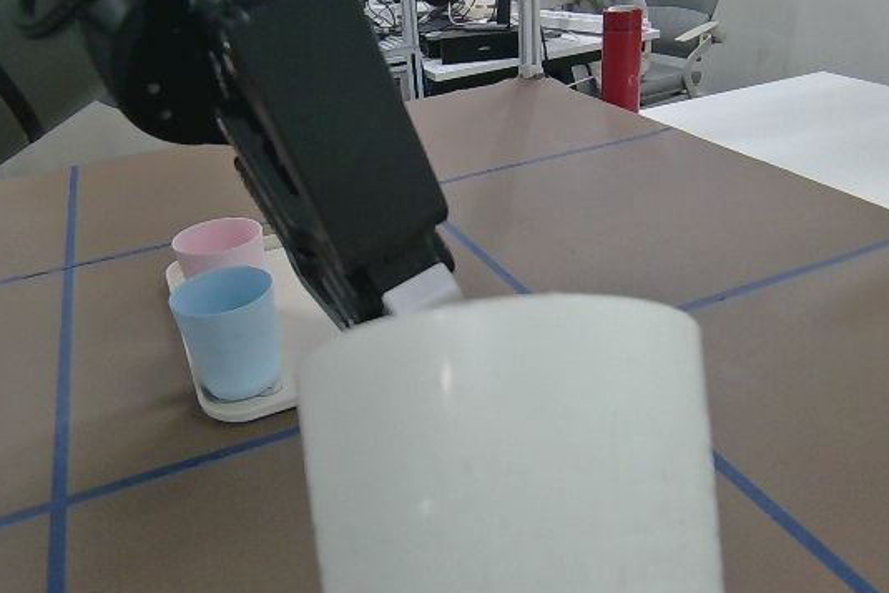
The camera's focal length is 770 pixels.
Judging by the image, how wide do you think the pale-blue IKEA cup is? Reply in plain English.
The width across the pale-blue IKEA cup works out to 68 millimetres.
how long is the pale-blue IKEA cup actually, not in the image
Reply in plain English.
Along its longest axis, the pale-blue IKEA cup measures 106 millimetres.
